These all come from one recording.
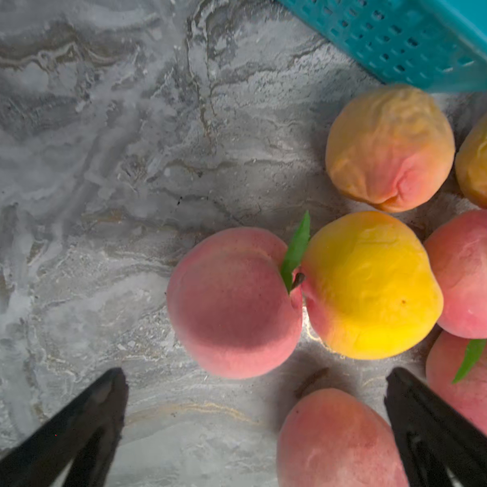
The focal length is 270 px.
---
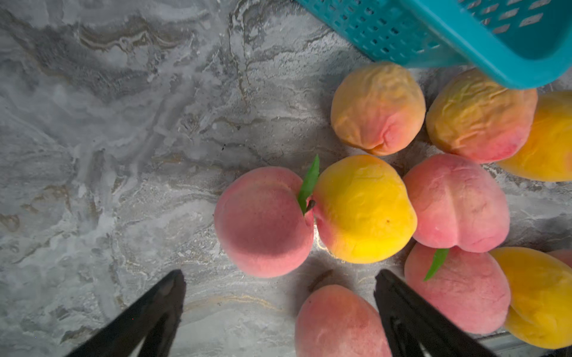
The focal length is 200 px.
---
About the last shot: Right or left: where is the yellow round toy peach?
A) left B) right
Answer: B)
